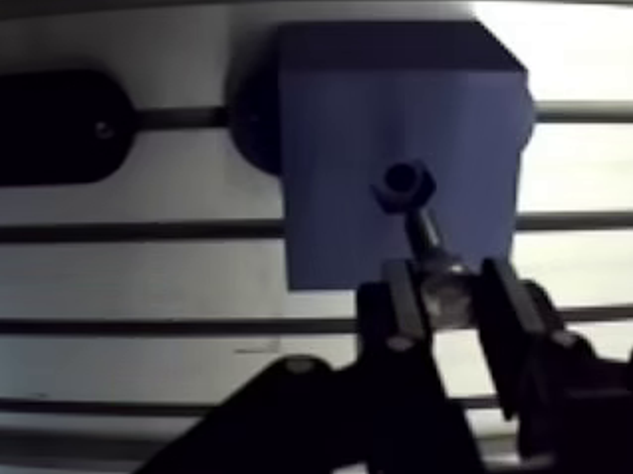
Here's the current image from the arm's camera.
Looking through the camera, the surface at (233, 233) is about 32.5 cm away.
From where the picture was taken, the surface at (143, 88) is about 29.0 cm away.
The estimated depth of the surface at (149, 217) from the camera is 31.7 cm.
